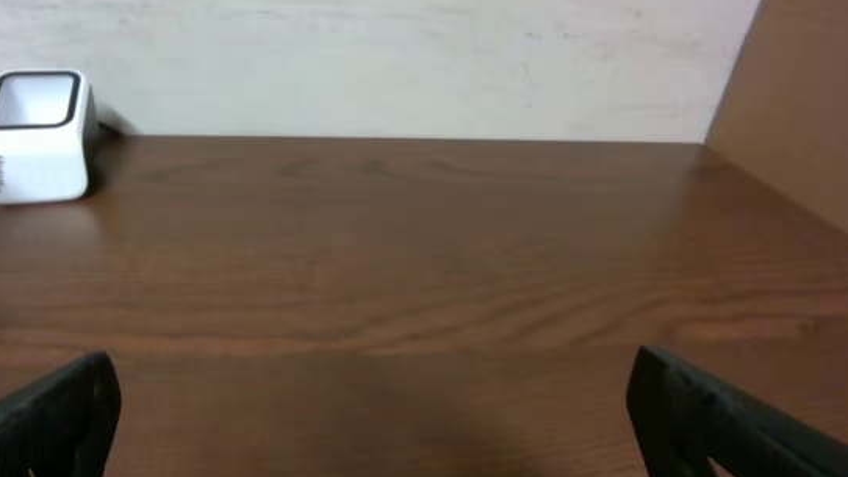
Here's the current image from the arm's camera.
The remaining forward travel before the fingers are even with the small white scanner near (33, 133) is 33.9 cm.
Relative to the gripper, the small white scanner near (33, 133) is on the left.
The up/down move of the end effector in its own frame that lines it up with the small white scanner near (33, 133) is 4.5 cm down.
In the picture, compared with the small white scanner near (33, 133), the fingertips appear lower.
